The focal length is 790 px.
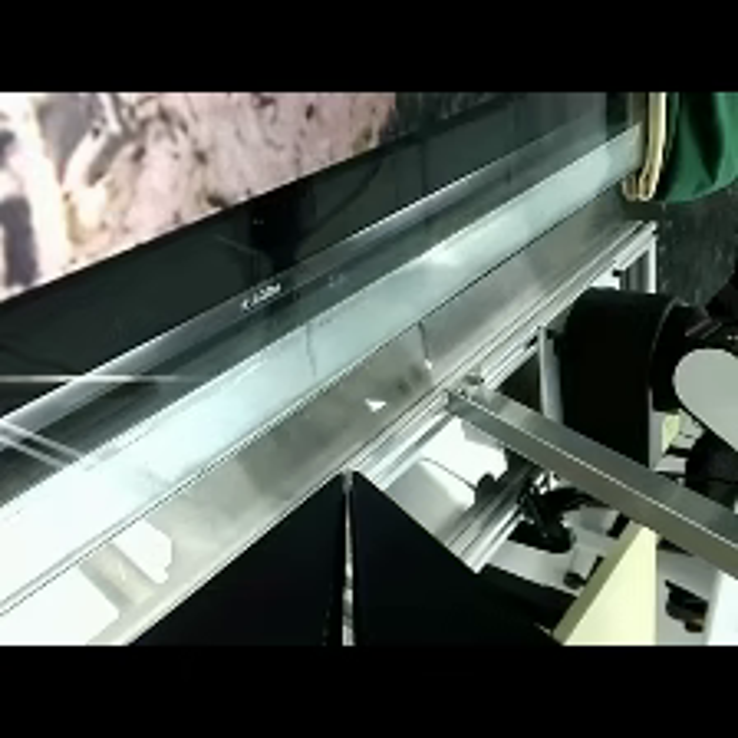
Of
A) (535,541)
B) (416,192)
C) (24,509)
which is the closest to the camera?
(24,509)

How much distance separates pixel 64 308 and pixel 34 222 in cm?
3.4

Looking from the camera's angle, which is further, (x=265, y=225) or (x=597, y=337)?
(x=597, y=337)

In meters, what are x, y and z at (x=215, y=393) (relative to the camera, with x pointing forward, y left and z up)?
(0.369, 0.060, -0.006)

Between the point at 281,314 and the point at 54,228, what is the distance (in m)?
0.129

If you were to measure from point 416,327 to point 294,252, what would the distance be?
0.119 metres

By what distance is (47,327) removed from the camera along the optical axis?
0.979ft

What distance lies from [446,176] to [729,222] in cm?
64.6

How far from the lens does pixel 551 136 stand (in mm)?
574

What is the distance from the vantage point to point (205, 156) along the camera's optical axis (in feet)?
1.108

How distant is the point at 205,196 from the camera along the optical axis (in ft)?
1.122

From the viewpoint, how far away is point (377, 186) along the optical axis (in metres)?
0.432

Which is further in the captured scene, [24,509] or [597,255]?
[597,255]

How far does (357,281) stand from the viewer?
434mm

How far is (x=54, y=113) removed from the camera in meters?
0.282

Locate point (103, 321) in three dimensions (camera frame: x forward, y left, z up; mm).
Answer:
(316, 96, 24)

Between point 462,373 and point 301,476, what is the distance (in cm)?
15.0

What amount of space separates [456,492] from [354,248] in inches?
8.23

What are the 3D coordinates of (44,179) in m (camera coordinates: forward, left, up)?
(0.284, 0.108, 0.073)

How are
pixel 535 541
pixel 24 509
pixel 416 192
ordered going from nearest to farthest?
pixel 24 509 < pixel 416 192 < pixel 535 541

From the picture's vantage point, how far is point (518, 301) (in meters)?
0.580

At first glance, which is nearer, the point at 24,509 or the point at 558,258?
the point at 24,509

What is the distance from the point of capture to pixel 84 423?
0.318 m
